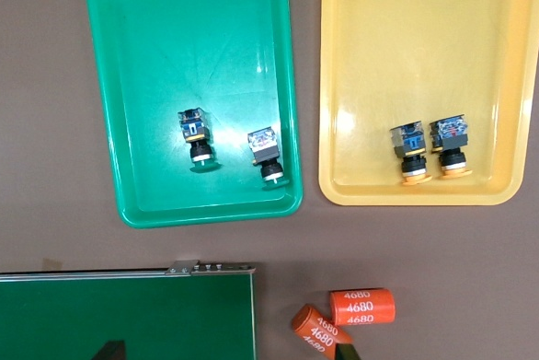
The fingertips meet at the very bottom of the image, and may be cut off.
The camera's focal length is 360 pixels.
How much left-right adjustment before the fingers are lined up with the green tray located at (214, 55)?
My estimate is 4.3 centimeters left.
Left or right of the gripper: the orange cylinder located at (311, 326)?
Right, I think.
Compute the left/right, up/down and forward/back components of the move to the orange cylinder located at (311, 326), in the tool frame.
Move 8.8 centimeters right, 12.0 centimeters down and 31.3 centimeters forward.
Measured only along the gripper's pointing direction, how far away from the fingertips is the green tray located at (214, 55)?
Roughly 34.1 centimeters ahead of the tips.
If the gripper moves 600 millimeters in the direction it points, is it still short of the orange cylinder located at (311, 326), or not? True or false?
False.
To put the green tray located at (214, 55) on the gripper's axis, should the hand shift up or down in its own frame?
For pointing at the green tray located at (214, 55), the required vertical shift in the tool frame is up.
